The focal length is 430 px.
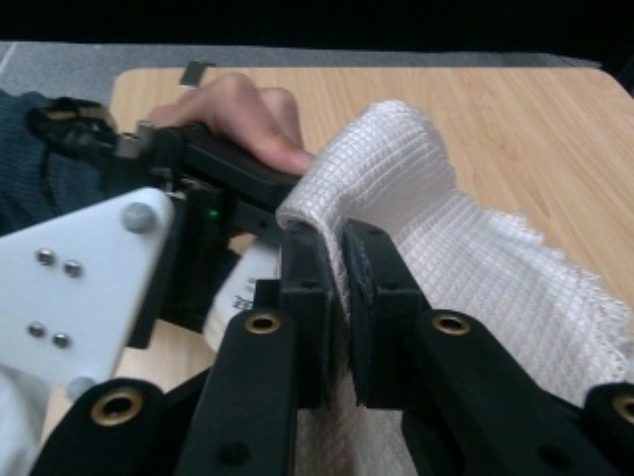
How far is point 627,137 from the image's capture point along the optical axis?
489 mm

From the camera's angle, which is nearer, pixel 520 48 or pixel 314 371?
pixel 314 371

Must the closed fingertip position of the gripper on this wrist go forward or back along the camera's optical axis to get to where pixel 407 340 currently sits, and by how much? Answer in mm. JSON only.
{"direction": "back", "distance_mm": 37}

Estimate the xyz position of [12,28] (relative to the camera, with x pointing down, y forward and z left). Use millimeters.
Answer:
(-625, 1214, 908)

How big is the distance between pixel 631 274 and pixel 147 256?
0.403 meters

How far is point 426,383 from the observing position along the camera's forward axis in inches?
2.63

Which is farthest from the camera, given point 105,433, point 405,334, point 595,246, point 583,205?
point 583,205

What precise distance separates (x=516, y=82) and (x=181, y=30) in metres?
1.079

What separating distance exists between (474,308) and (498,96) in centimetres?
42.5

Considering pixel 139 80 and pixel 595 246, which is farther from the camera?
pixel 139 80

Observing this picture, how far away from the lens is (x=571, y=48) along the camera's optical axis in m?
1.338

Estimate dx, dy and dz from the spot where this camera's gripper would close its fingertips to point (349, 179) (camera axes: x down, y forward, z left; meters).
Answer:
(-0.024, 0.006, -0.008)

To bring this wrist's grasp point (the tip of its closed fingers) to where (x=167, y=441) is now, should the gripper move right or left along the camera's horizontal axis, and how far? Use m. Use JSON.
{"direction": "left", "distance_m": 0.022}

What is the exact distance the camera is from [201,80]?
18.09 inches

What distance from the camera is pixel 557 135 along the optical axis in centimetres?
47.6

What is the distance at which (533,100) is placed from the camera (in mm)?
512

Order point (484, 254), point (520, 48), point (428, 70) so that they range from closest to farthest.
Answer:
point (484, 254)
point (428, 70)
point (520, 48)

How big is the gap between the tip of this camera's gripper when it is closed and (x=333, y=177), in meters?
0.025

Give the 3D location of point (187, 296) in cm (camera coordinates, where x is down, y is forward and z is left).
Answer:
(1.9, 14.0, 4.3)

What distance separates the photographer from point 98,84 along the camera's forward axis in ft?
4.294

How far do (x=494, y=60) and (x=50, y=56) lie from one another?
1.483 meters

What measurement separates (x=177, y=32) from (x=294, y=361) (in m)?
1.440

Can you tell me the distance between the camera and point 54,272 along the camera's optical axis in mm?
108

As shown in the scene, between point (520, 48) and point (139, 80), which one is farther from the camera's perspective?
point (520, 48)

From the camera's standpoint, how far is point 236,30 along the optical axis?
1280mm

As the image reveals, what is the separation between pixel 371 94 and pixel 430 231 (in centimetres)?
34.7

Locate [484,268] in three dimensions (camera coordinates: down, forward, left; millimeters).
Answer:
(12, 173, -65)
